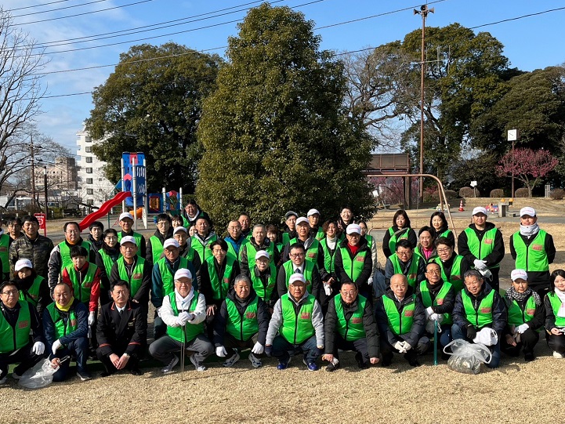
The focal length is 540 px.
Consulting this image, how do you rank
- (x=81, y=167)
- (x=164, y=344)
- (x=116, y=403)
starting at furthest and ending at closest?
(x=81, y=167), (x=164, y=344), (x=116, y=403)

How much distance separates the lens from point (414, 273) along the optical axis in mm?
6314

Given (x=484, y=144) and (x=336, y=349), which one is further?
(x=484, y=144)

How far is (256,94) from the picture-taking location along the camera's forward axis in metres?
9.81

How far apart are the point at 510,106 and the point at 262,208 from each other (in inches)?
1314

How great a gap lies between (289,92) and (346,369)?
5671mm

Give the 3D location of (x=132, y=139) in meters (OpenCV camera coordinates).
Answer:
(-8.48, -4.06, 29.93)

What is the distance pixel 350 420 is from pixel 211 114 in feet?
23.4

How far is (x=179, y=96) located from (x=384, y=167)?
17219mm

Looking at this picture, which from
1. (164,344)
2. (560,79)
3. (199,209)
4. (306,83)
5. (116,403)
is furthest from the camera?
(560,79)

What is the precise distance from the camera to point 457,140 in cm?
4094

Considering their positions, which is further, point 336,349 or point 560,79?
point 560,79

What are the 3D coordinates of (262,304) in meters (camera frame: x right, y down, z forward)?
(-0.22, 1.01, 5.83)

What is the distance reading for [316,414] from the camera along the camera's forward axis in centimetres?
440

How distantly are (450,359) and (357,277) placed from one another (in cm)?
140

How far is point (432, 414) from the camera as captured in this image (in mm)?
4379

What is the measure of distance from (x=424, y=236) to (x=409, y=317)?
1.36 metres

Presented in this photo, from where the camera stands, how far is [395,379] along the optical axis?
5.18m

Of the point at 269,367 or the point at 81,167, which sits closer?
the point at 269,367

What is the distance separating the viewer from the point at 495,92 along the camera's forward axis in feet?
130

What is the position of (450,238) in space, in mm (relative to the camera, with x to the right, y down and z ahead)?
(2008, 319, 6475)

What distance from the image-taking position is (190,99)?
2912 centimetres

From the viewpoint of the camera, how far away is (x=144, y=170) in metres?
20.8
